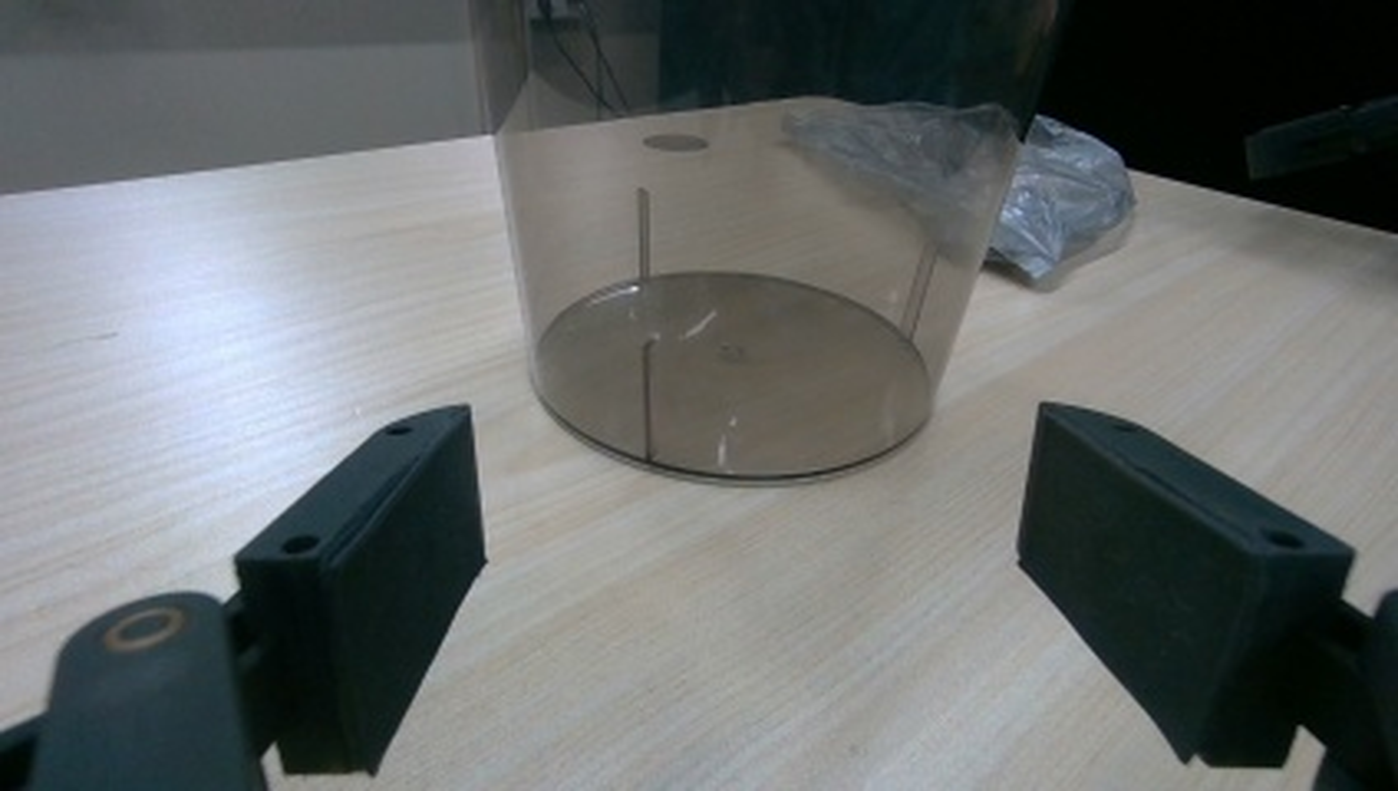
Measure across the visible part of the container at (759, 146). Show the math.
Real size ≈ 13.0 cm
Opposite edges: (512, 240), (987, 240)
Size in the image = 987 − 512 = 475 px
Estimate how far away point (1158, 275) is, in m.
0.351
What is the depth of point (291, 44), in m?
1.362
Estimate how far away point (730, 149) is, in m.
0.155
